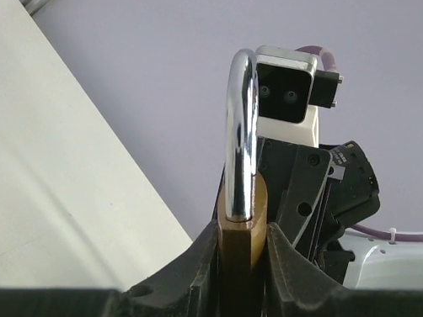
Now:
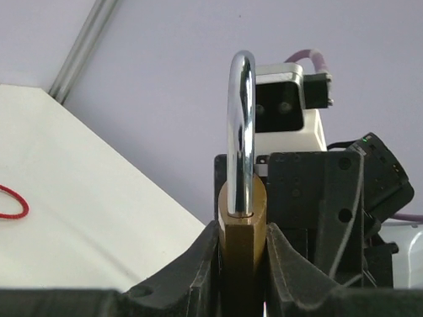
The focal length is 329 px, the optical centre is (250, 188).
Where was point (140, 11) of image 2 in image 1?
out of view
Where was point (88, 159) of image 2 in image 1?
[50, 84]
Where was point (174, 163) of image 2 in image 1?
[140, 120]
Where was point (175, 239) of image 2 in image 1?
[124, 195]
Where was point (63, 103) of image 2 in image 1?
[33, 14]
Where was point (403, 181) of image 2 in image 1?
moved
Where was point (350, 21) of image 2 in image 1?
[350, 39]
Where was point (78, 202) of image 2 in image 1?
[31, 124]
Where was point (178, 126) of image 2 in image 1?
[155, 83]
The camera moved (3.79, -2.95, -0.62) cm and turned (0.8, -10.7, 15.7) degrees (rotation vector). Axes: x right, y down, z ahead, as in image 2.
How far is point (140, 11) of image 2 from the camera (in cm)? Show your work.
Match in image 1: out of view, so can't triangulate
Depth by eye ≈ 68.9 cm
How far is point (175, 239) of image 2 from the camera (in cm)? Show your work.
Match in image 1: (124, 195)
Lens distortion: small
With the camera's turn undone = (124, 195) rotated by (-0.8, 10.7, -15.7) degrees = (196, 223)
Disparity in x = 196 − 175 = 21 px
Pixels from centre = 196 − 250 = -54 px
Depth = (focal length × move right − pixels from centre × move ahead) / disparity = (329 × 3.79 − (-54) × (-0.62)) / 21 = (1246.91 − 33.48) / 21 = 1213.43 / 21 = 57.8 cm
